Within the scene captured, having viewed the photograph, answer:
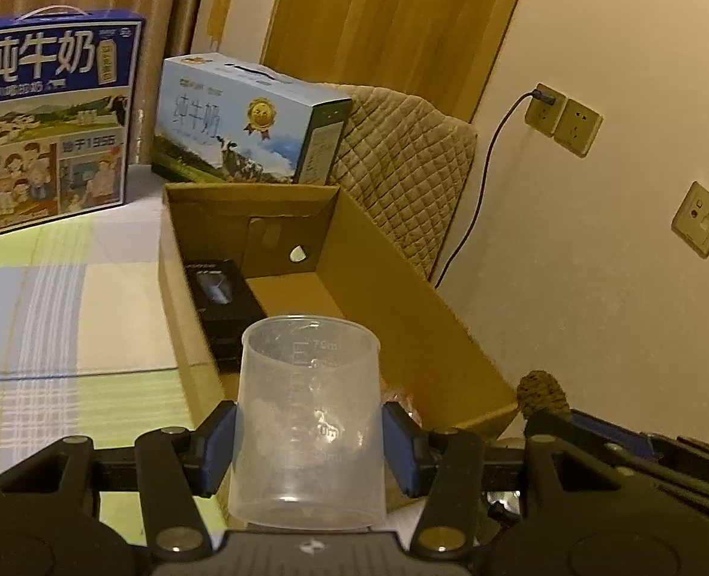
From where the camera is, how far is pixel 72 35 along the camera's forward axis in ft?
1.249

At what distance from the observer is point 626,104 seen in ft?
2.075

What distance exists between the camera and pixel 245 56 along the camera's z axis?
75.4 cm

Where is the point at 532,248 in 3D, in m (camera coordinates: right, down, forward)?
(0.359, -0.082, 0.853)

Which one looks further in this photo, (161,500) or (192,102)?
(192,102)

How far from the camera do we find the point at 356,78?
2.536 feet

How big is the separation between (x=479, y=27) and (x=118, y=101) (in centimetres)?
71.6

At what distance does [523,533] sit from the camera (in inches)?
2.31

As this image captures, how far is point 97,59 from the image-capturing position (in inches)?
16.76

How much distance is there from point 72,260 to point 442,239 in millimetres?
792

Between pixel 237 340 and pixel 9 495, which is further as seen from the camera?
pixel 237 340

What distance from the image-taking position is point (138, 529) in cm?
27.0

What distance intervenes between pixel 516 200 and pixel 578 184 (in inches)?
6.10

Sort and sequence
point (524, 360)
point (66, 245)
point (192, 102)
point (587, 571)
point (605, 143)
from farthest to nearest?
point (524, 360) > point (605, 143) > point (192, 102) > point (66, 245) > point (587, 571)

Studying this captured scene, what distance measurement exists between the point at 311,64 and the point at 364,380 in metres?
0.719

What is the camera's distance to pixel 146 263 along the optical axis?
0.511m

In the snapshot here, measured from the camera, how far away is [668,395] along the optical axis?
60.6cm

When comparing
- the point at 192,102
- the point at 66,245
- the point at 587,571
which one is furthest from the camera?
the point at 192,102

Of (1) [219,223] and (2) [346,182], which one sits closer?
(1) [219,223]

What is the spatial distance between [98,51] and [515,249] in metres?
0.816

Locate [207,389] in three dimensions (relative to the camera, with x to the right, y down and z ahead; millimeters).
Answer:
(-96, 66, 277)

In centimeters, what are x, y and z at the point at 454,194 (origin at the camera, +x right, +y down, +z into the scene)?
(22.8, -21.0, 98.1)

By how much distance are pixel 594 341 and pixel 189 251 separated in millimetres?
693
